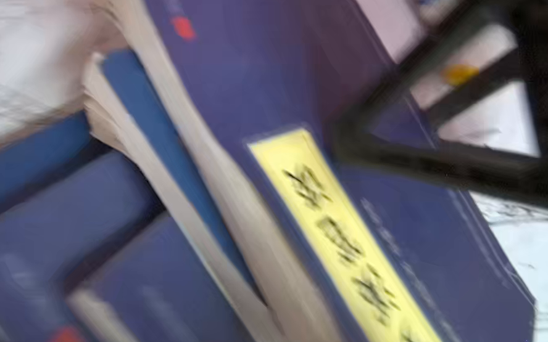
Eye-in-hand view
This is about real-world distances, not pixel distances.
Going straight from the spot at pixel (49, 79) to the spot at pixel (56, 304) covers 9.4cm.
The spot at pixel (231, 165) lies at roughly 12.1cm from the camera.
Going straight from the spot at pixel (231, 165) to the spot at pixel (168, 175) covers 2.0cm.
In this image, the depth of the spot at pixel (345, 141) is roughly 14.4cm.
